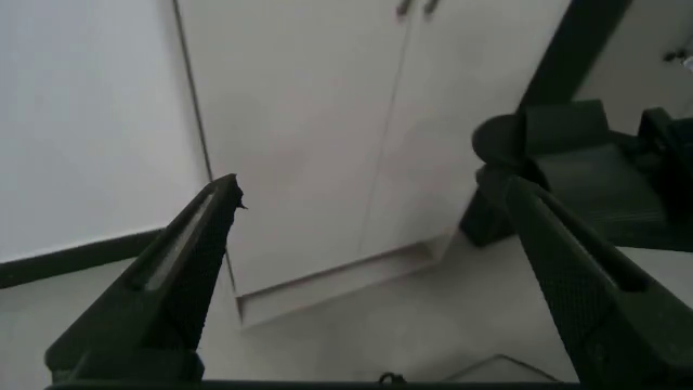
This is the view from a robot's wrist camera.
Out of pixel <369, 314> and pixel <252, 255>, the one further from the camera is pixel <369, 314>.
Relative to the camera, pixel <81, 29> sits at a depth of 40.0 centimeters.
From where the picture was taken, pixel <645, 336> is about 6.8 centimeters away.
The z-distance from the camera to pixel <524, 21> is 38.2 centimeters.
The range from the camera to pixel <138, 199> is 56.9 centimeters.
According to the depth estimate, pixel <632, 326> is 7.0 centimeters from the camera.
